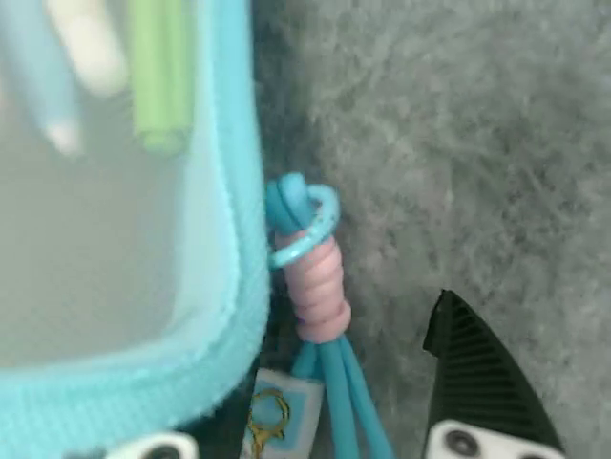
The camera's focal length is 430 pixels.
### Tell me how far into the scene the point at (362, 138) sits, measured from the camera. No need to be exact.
roughly 14 centimeters

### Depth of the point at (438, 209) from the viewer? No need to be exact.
roughly 14 centimeters

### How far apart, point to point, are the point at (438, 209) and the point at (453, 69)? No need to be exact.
roughly 5 centimeters

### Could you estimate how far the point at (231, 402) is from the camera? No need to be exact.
roughly 9 centimeters

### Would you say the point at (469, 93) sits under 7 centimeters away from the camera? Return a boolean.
false

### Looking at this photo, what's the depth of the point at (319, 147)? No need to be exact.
roughly 14 centimeters

